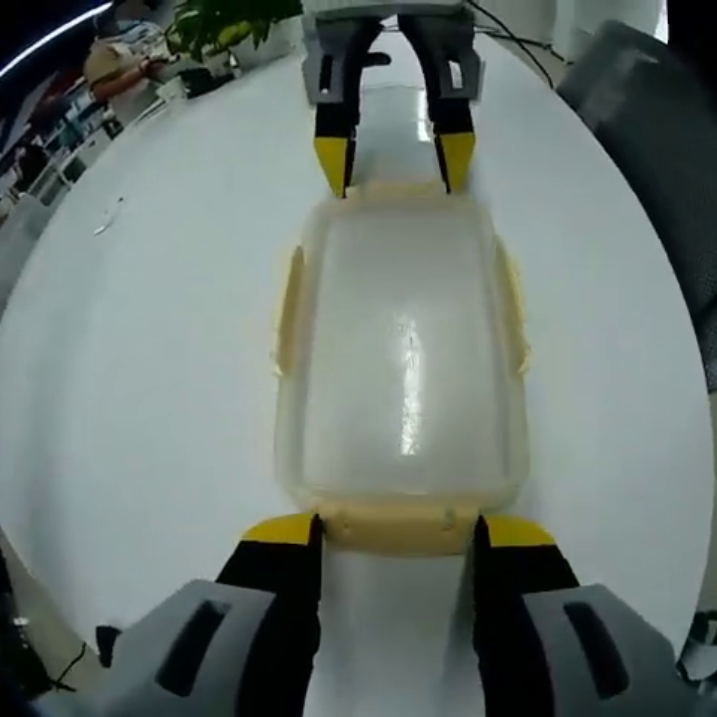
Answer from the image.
[request] Judging by the image, how wide do you think the container is?
(A) 5.4cm
(B) 11.5cm
[reply] (B) 11.5cm
[request] Tell me the distance between the camera and the container.
(A) 30.5cm
(B) 14.9cm
[reply] (B) 14.9cm
